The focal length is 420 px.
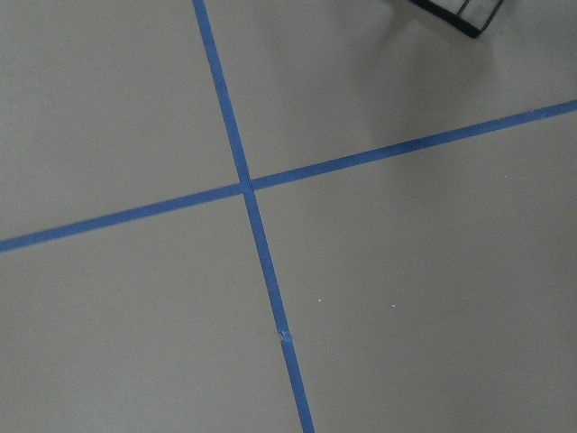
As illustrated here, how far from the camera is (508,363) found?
376 mm

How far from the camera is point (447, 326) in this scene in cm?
37.3

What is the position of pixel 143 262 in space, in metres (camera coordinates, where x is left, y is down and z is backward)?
(0.124, 0.038, -0.358)

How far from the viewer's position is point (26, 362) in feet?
1.153

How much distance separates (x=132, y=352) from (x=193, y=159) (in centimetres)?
17.3

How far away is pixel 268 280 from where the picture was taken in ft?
1.197

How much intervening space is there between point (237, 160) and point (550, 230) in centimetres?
29.0

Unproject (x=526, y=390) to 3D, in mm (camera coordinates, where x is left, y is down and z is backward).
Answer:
(-215, 155, -377)

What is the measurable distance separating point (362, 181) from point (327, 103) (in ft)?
0.250

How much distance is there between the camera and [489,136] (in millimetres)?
379

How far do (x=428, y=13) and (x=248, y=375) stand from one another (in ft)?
1.178

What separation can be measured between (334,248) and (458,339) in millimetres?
138

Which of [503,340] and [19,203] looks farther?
[503,340]

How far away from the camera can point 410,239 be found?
1.224 feet

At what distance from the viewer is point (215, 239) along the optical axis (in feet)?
1.189

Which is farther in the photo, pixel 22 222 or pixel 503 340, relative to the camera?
pixel 503 340

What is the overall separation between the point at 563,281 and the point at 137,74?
1.387ft

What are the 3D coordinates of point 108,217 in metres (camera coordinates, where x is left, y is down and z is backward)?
(0.154, -0.001, -0.358)

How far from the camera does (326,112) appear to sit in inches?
14.61

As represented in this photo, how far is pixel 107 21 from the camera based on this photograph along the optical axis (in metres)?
0.361
